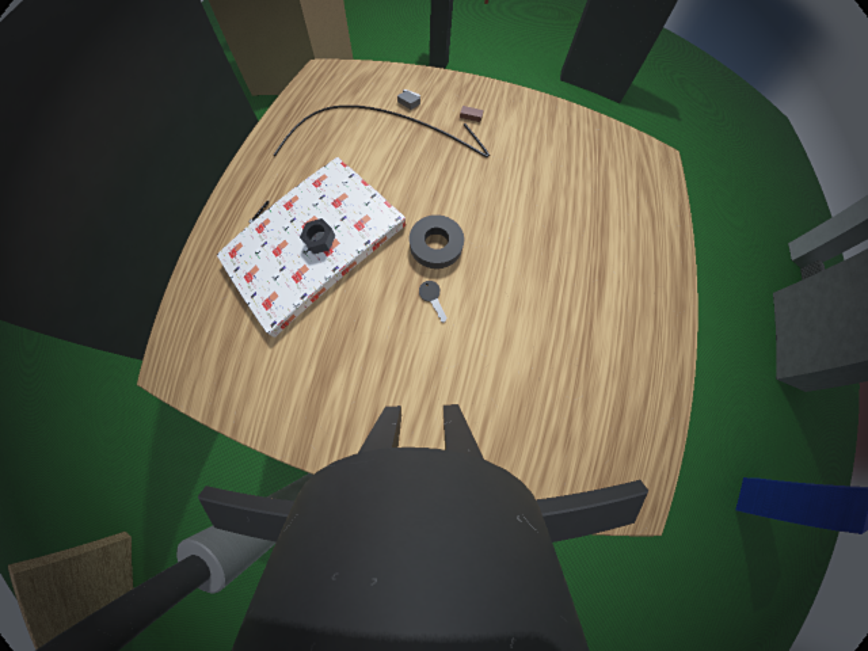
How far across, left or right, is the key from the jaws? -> right: 5 millimetres
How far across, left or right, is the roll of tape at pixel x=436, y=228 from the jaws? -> right: 11 millimetres
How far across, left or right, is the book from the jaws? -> left: 187 millimetres
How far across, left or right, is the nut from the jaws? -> left: 147 millimetres
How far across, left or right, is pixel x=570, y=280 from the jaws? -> right: 195 millimetres
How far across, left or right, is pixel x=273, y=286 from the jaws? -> left: 199 millimetres
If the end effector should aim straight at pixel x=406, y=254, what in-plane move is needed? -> left: 28 millimetres and up: 46 millimetres
